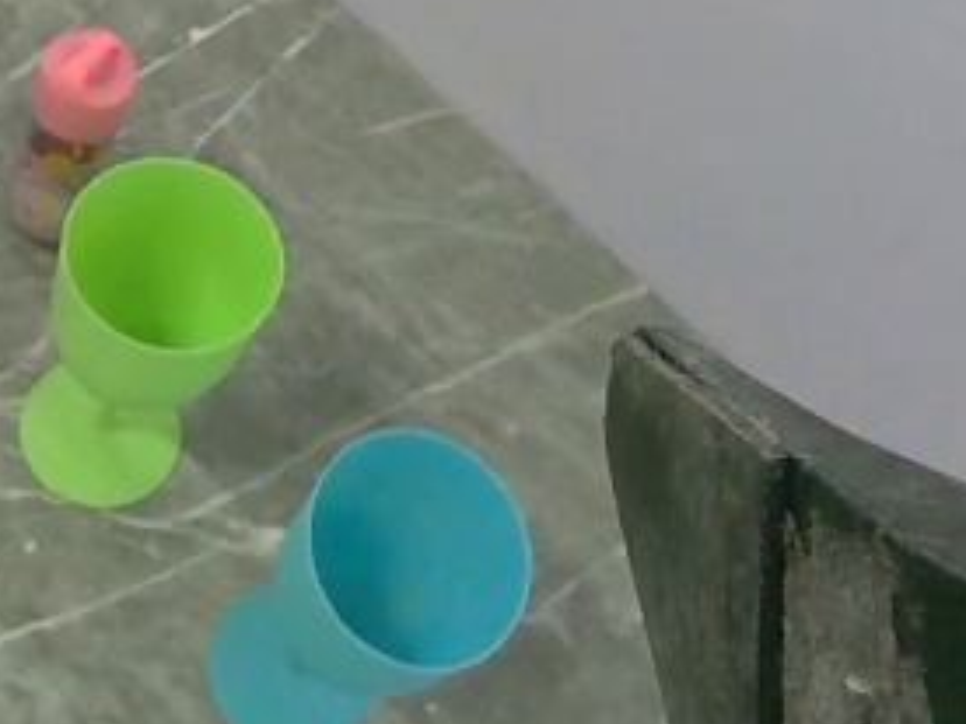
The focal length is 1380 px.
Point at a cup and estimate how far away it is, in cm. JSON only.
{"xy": [407, 561], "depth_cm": 53.1}
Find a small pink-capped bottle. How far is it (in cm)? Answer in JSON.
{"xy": [89, 71], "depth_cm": 58.5}
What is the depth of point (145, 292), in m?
0.57
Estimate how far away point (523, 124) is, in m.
0.78
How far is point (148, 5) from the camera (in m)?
0.79
